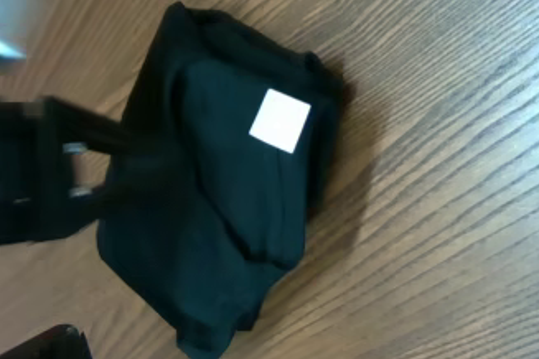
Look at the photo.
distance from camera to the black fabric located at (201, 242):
37.6 centimetres
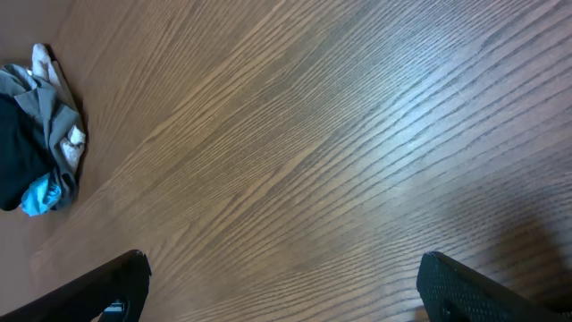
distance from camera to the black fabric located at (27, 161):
53.6 centimetres
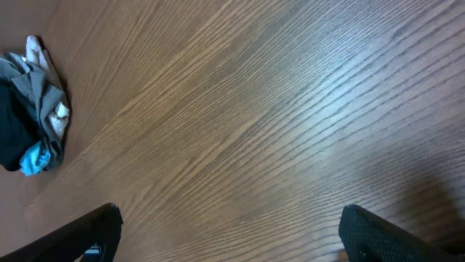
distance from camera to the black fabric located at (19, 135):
54.2 centimetres
